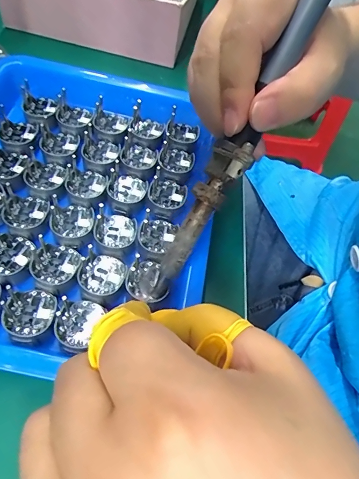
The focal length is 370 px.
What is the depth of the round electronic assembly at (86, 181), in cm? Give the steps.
Edge pixels: (66, 180), (106, 188)
Actual size ≈ 2.6 cm
Apparent size = √((106 - 66)² + (188 - 180)²) = 41 px
Depth = focal length × actual size / apparent size = 370 × 2.6 / 41 = 23.5 cm
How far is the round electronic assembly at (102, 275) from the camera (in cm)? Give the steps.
Edge pixels: (80, 266), (121, 287)
Actual size ≈ 2.6 cm
Apparent size = √((121 - 80)² + (287 - 266)²) = 46 px
Depth = focal length × actual size / apparent size = 370 × 2.6 / 46 = 20.9 cm
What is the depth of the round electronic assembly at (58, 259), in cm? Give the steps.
Edge pixels: (32, 257), (76, 273)
Actual size ≈ 2.6 cm
Apparent size = √((76 - 32)² + (273 - 257)²) = 47 px
Depth = focal length × actual size / apparent size = 370 × 2.6 / 47 = 20.5 cm
